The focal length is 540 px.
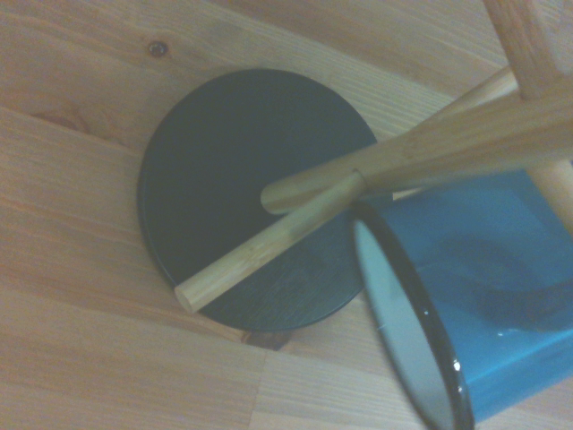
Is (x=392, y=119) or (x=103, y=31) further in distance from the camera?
(x=392, y=119)

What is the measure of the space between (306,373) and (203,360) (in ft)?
0.208

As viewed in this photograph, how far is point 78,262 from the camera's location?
0.293 m

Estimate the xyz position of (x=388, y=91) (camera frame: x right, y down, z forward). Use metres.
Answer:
(0.069, -0.086, 0.361)

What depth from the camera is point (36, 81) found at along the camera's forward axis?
0.293 m

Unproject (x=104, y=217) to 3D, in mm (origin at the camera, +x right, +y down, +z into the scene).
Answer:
(-98, -2, 298)

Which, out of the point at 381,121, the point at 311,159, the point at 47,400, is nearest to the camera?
the point at 47,400

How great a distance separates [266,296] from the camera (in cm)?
30.8

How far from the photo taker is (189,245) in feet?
0.975

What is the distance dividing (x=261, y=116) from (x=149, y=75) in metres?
0.068

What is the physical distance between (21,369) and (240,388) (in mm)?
117

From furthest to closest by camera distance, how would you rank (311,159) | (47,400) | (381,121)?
(381,121)
(311,159)
(47,400)

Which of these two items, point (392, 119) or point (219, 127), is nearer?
point (219, 127)

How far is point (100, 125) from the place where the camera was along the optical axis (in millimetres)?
302

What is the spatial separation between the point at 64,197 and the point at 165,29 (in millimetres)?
113

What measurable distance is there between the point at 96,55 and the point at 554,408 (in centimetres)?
37.7

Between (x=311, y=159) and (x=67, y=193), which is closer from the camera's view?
(x=67, y=193)

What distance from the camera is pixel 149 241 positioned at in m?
0.293

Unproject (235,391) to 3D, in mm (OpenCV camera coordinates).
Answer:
(-28, 98, 313)

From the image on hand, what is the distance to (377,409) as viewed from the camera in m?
0.340

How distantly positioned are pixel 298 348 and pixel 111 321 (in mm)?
109

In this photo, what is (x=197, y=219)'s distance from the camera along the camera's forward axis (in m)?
0.299

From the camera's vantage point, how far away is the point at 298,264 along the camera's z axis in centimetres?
31.5
